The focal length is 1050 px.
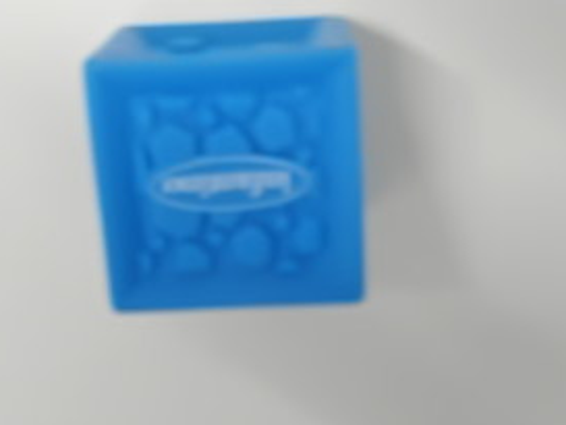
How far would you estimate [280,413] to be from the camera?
0.918 ft

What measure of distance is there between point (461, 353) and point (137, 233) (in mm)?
103

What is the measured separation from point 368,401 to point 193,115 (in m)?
0.107

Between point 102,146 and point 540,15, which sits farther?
point 540,15

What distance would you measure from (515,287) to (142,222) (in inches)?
4.19

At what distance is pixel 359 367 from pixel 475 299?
0.035 meters

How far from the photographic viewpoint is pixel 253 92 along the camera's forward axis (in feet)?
0.678

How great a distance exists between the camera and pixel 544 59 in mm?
253

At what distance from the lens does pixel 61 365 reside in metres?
0.275

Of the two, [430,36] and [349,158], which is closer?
[349,158]

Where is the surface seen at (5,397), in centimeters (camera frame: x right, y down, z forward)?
(-7.3, 4.9, 27.7)

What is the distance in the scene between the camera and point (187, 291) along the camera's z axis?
0.217m

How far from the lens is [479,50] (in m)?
0.252

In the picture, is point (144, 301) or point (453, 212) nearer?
point (144, 301)

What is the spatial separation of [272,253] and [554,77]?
8.8cm

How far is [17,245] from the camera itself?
0.870 feet

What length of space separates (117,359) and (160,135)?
0.287ft

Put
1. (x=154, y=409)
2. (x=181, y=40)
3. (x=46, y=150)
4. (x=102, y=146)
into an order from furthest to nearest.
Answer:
(x=154, y=409) → (x=46, y=150) → (x=181, y=40) → (x=102, y=146)

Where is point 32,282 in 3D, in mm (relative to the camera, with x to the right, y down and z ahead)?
(-64, 18, 268)

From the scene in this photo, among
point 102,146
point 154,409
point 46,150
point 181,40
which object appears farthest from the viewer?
point 154,409

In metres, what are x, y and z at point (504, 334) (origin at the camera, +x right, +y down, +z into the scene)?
(0.058, 0.032, 0.274)

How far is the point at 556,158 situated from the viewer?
0.260 metres

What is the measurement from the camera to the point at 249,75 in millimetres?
206
